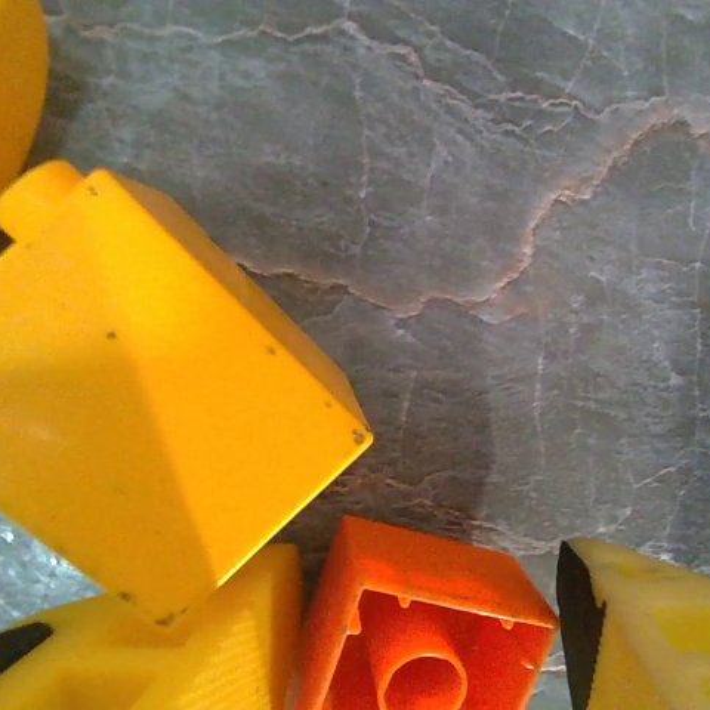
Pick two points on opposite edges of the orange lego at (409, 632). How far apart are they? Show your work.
Real span ≈ 3.6 cm
Edge pixels: (309, 609), (541, 663)
Span in pixels = sqrt((541 - 309)^2 + (663 - 609)^2) = 238 px
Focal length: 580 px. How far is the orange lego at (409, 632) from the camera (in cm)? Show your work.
Depth = focal length * real span / span in pixels = 580 * 3.6 / 238 = 8.8 cm
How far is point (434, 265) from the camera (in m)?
0.094
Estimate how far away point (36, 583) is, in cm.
8.9
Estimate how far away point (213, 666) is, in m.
0.063
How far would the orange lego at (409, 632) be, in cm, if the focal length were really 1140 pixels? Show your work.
Depth = focal length * real span / span in pixels = 1140 * 3.6 / 238 = 17.2 cm
